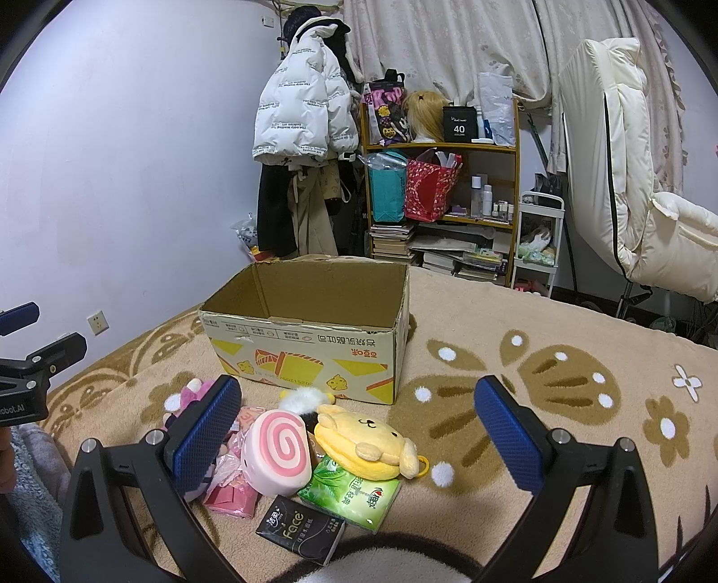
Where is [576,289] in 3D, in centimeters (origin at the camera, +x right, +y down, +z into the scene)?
(112.1, -3.8, 110.5)

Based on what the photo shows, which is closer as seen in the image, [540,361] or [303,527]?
[303,527]

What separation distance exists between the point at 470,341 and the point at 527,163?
3.743ft

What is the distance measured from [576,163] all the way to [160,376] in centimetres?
134.2

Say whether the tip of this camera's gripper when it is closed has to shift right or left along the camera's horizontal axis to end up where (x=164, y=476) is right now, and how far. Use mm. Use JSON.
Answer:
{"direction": "left", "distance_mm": 50}

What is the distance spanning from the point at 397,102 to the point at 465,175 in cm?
46.3

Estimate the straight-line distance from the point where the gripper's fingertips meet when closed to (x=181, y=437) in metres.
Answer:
0.09

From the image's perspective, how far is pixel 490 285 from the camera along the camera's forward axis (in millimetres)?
552

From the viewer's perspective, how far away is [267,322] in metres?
0.27

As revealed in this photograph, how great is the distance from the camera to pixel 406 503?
0.20 m

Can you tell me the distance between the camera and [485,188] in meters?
1.08

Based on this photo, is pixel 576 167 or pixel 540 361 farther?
pixel 576 167

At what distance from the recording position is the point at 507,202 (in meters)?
1.13

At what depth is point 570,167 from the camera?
29.13 inches

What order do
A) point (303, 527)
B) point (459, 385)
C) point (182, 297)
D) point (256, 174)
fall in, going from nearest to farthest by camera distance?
point (303, 527)
point (459, 385)
point (182, 297)
point (256, 174)

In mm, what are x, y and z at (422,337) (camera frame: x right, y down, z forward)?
(95, 61, 406)

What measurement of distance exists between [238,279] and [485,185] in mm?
1124

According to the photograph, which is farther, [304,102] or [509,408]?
[304,102]

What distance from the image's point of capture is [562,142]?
779 millimetres

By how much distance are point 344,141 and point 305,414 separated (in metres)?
1.11

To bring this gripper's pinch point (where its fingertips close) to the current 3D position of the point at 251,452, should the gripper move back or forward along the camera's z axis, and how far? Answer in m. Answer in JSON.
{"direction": "forward", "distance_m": 0.064}

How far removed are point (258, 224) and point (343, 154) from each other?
526mm

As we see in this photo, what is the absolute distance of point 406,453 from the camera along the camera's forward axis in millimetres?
188

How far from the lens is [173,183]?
39.33 inches

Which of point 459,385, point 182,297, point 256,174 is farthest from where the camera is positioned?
point 256,174

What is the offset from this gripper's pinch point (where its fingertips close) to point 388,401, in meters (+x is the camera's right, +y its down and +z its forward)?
(0.033, 0.081, 0.169)

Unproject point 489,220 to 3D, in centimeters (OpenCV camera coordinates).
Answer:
(54.7, -32.2, 103.9)
